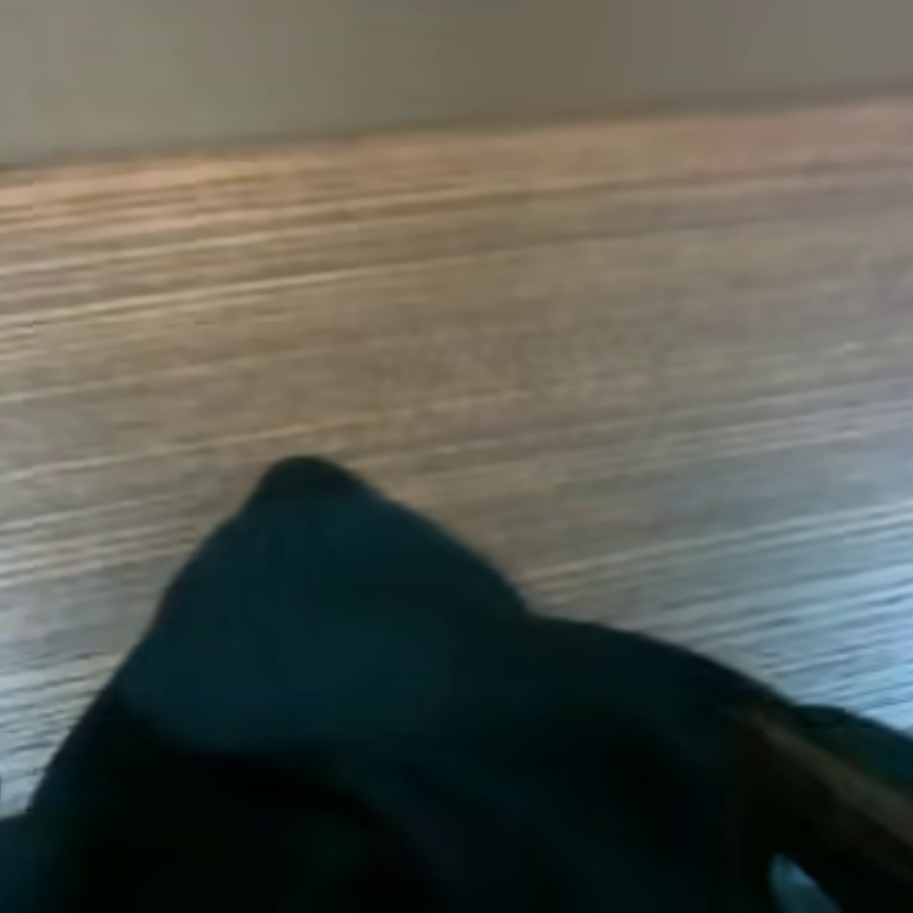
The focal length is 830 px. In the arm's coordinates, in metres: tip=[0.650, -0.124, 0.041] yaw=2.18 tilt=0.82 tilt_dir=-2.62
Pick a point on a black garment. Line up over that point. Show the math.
Black garment: pixel (366, 744)
Spot straight below the gripper: (330, 754)
Error right in the picture ≈ 0.006 m
Error up in the picture ≈ 0.001 m
Picture right, in the arm's axes = (cos(yaw), sin(yaw)) = (cos(2.18), sin(2.18)) = (-0.572, 0.820)
Picture up, in the arm's axes = (-sin(yaw), cos(yaw)) = (-0.820, -0.572)
Move = error right * picture right + error up * picture up = 0.006 * (-0.572, 0.820) + 0.001 * (-0.820, -0.572) = (-0.004, 0.004) m
New position = tip + move = (0.650, -0.124) + (-0.004, 0.004) = (0.646, -0.120) m
Length of the move = sqrt((-0.004)^2 + 0.004^2) = 0.006 m
Lined up before the move (within 0.02 m)? 0.006 < 0.02, so yes
